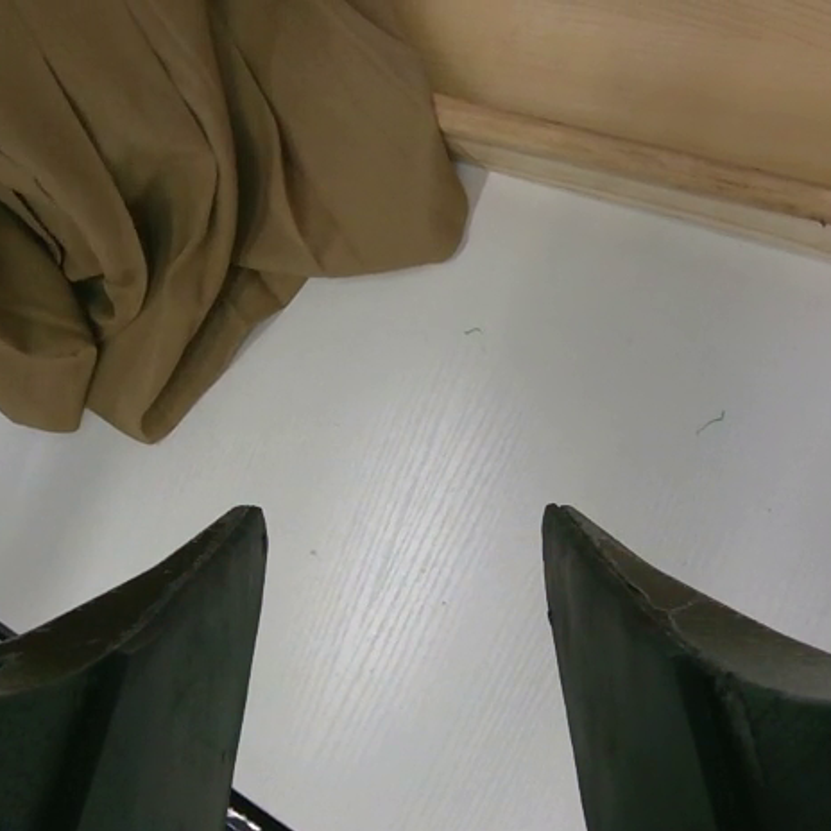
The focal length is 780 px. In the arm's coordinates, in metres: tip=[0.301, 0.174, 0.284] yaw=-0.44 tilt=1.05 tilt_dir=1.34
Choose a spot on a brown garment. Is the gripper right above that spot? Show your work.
Brown garment: pixel (88, 169)
Where the gripper would land: (591, 526)
Error right in the image ~ -0.242 m
Error up in the image ~ 0.189 m
Image right, in the arm's axes = (cos(yaw), sin(yaw)) = (cos(-0.44), sin(-0.44)) = (0.905, -0.426)
Image up, in the arm's axes = (-sin(yaw), cos(yaw)) = (0.426, 0.905)
Move = error right * image right + error up * image up = -0.242 * (0.905, -0.426) + 0.189 * (0.426, 0.905) = (-0.138, 0.274) m
New position = tip + move = (0.301, 0.174) + (-0.138, 0.274) = (0.163, 0.448) m
Distance to move = sqrt((-0.138)**2 + 0.274**2) = 0.307 m
Lined up (within 0.02 m)? 0.307 >= 0.02, so no
